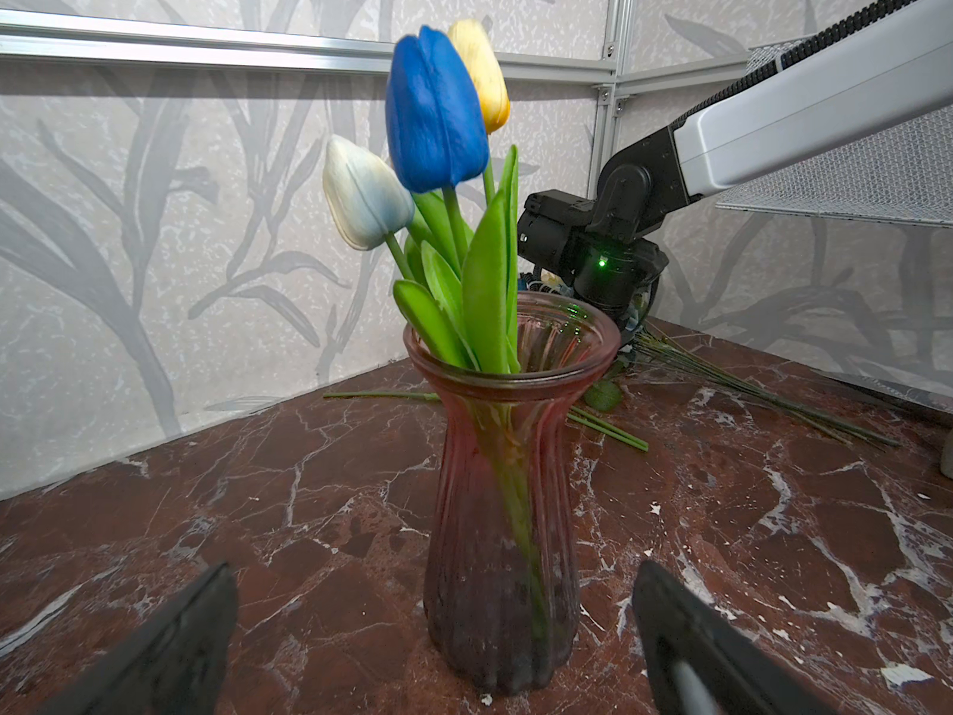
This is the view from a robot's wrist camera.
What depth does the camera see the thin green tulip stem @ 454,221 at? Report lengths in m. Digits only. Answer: 0.144
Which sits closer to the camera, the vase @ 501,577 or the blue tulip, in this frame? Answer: blue tulip
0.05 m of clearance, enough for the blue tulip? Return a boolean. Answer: true
